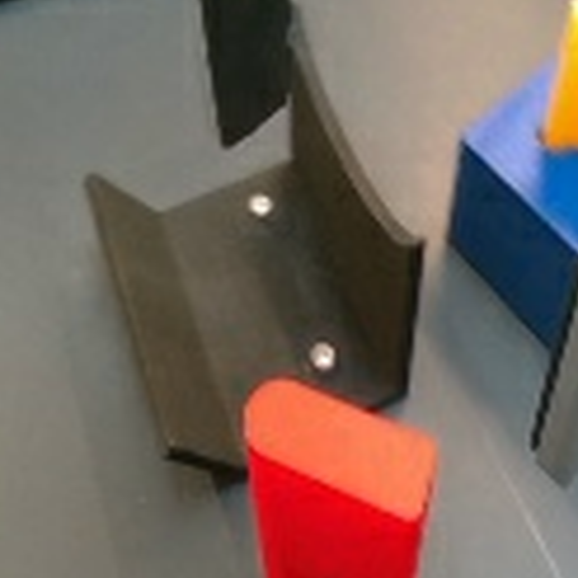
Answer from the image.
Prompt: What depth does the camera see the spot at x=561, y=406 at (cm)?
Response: The camera is 13.0 cm from the spot at x=561, y=406.

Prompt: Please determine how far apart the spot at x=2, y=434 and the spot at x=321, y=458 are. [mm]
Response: Estimated: 183 mm.

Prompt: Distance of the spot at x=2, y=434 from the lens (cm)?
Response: Roughly 32.0 cm from the viewpoint.

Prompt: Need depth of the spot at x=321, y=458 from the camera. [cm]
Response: 19.1 cm from the camera.

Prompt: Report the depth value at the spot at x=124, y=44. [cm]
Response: About 44.8 cm from the camera.

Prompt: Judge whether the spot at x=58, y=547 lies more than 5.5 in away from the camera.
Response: yes

